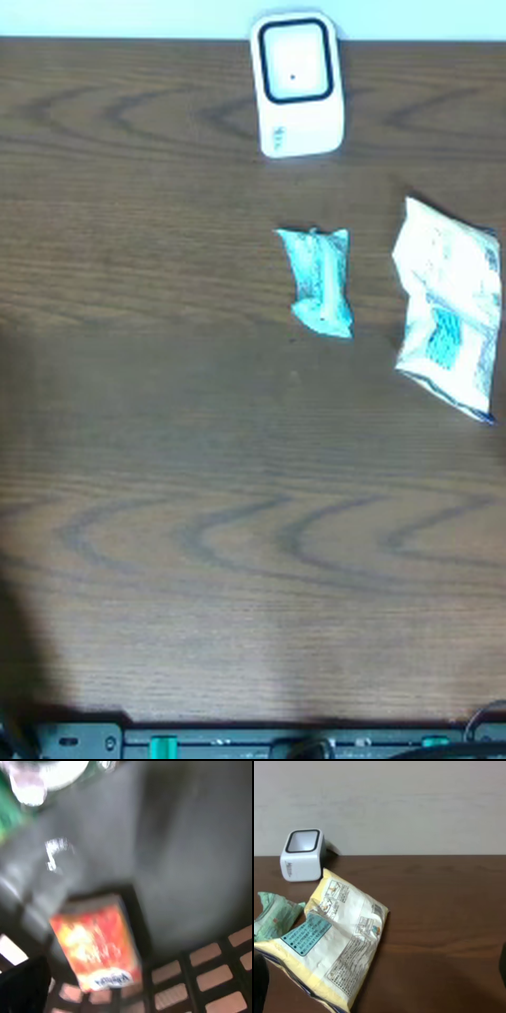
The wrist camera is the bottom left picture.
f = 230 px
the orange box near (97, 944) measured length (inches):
2.9
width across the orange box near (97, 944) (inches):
2.0
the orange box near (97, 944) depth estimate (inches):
6.5
